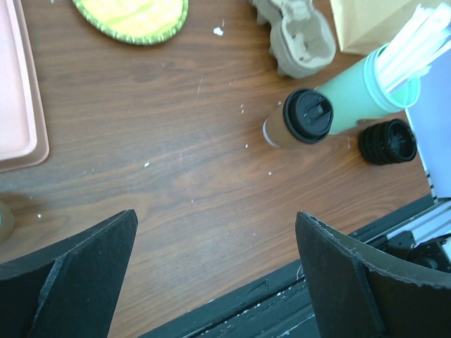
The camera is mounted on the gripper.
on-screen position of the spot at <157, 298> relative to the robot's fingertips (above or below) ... below
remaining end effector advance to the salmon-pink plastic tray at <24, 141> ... 17.2 centimetres
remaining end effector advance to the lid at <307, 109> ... 26.6 centimetres
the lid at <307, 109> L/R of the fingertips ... right
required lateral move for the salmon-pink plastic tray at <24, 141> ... left
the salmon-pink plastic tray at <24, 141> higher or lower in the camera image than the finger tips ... higher
